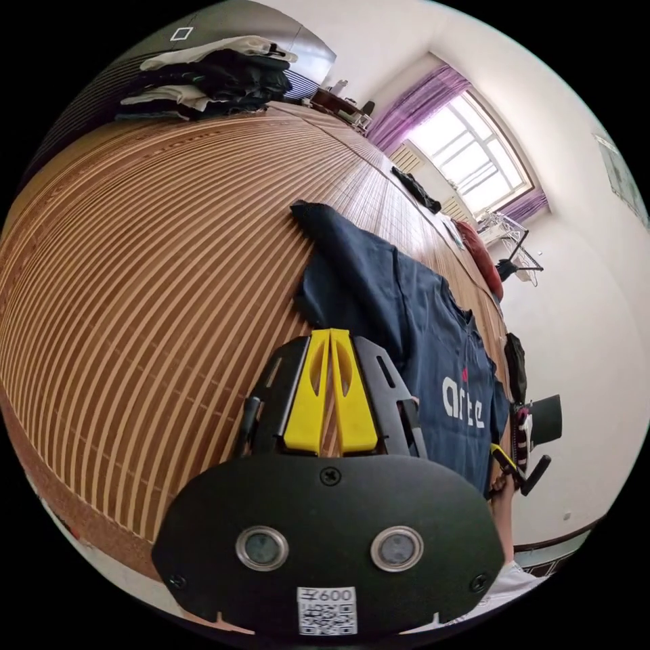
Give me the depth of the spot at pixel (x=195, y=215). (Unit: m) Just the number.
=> 0.159
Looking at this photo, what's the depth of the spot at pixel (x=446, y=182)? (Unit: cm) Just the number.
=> 258.2
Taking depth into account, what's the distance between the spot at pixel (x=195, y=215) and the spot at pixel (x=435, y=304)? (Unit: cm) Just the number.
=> 42.5
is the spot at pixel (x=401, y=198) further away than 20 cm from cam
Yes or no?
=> Yes
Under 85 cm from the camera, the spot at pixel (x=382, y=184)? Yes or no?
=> Yes
